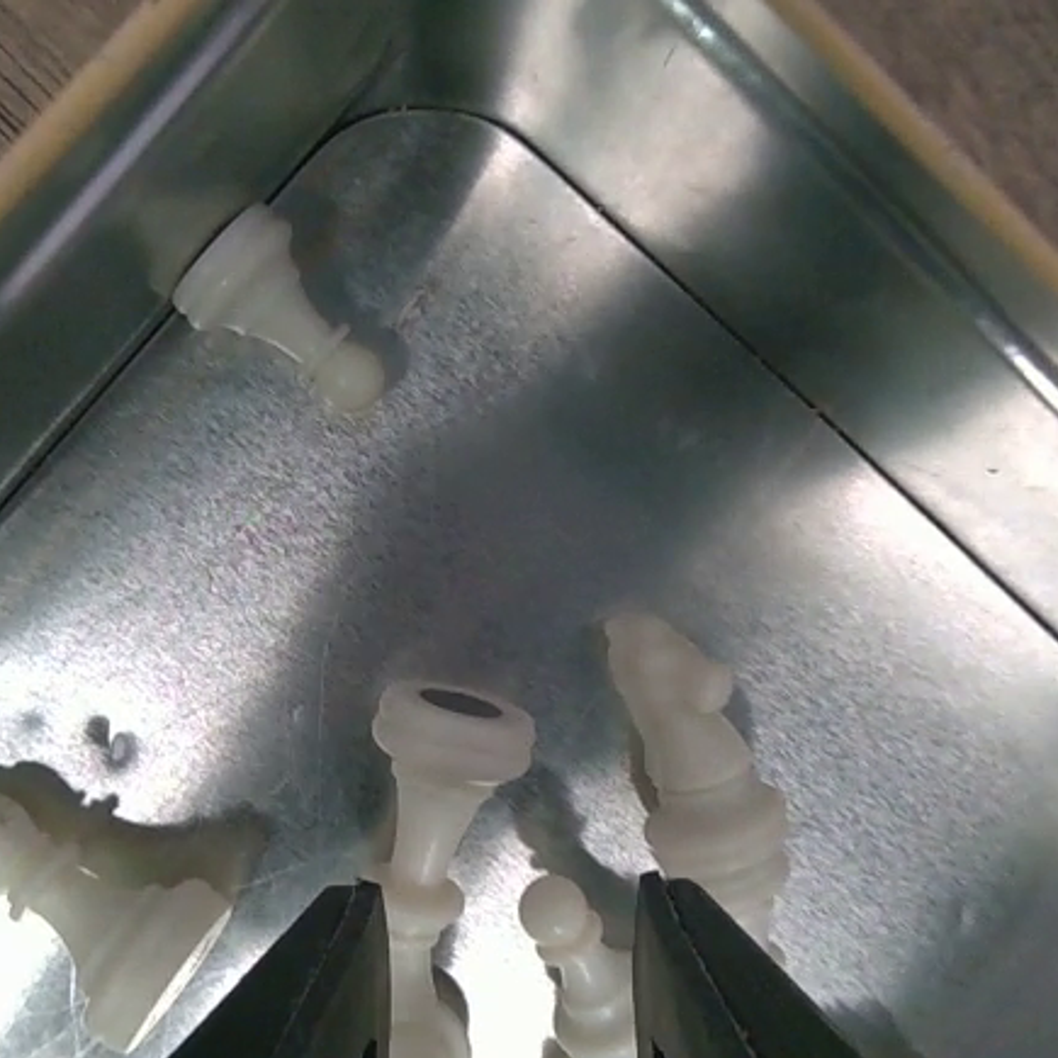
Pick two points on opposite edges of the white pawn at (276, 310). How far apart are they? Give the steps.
Real size ≈ 2.6 cm
Edges: (210, 244), (372, 406)
Size in pixels = √((372 − 210)² + (406 − 244)²) = 229 px
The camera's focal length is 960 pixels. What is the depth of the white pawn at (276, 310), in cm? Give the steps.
Distance = focal length × real size / size in pixels = 960 × 2.6 / 229 = 10.9 cm
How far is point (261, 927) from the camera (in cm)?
12.1
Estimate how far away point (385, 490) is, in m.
0.122
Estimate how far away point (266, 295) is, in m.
0.107
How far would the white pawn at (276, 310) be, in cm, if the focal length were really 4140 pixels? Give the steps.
Distance = focal length × real size / size in pixels = 4140 × 2.6 / 229 = 47.0 cm
